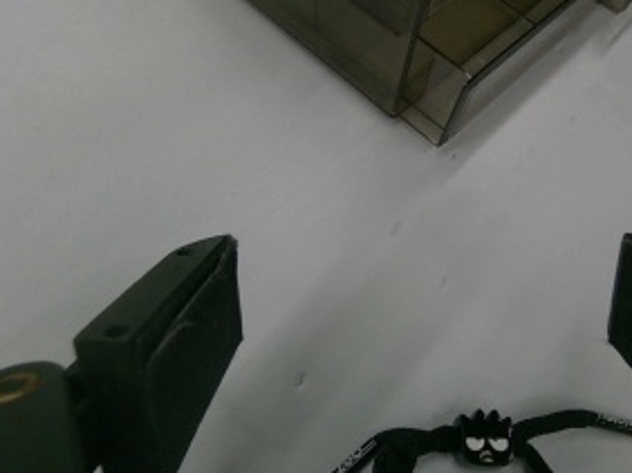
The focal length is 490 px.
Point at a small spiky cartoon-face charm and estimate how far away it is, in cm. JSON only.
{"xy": [485, 429], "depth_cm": 12.4}
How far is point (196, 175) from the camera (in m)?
0.151
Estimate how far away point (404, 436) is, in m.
0.124
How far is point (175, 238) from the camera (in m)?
0.141
